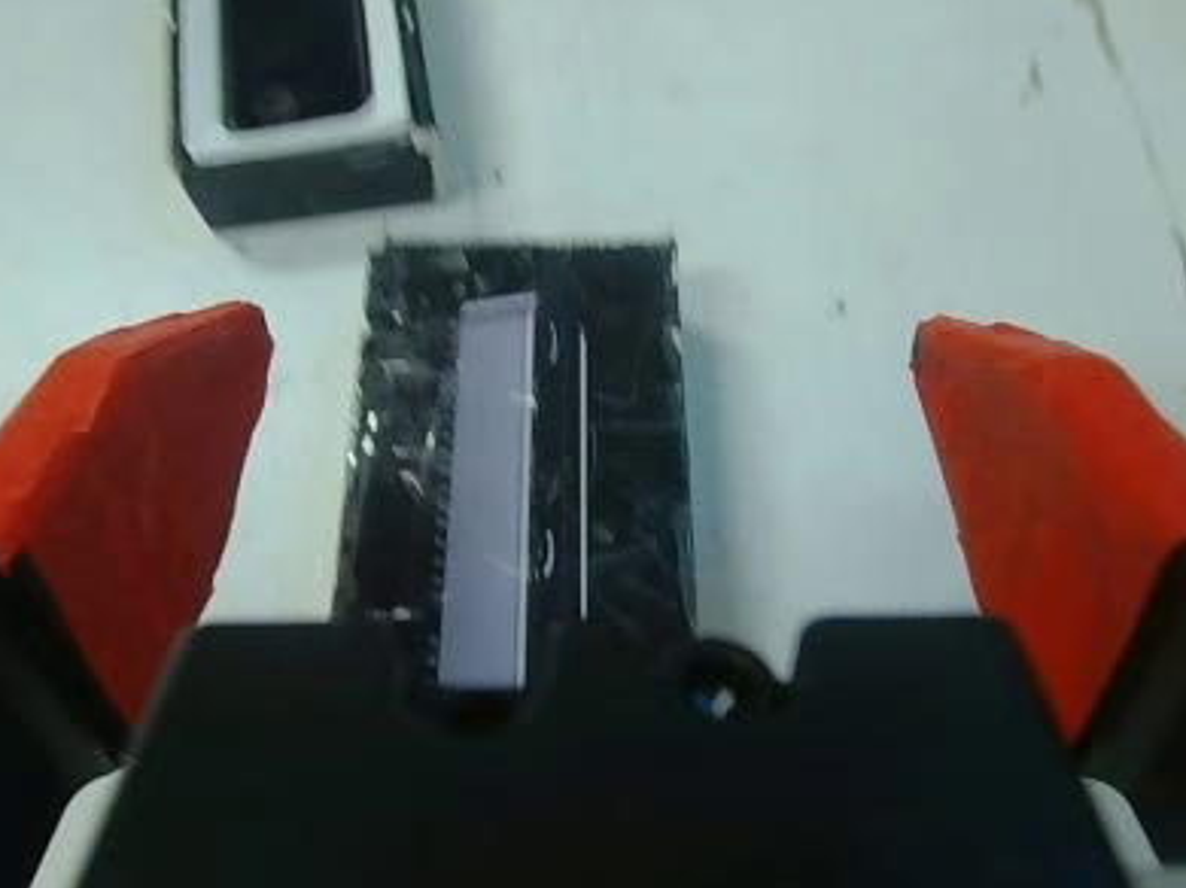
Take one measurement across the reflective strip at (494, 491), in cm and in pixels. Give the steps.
Physical size ≈ 1.2 cm
Edge pixels: (450, 489), (529, 493)
Size in the image = √((529 - 450)² + (493 - 489)²) = 79 px
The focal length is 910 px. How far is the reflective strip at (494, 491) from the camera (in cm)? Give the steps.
Depth = focal length × physical size / size in the image = 910 × 1.2 / 79 = 13.8 cm
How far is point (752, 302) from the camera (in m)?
0.185
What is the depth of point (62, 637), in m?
0.078
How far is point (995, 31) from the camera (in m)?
0.210
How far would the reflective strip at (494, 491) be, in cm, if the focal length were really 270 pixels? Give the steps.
Depth = focal length × physical size / size in the image = 270 × 1.2 / 79 = 4.1 cm
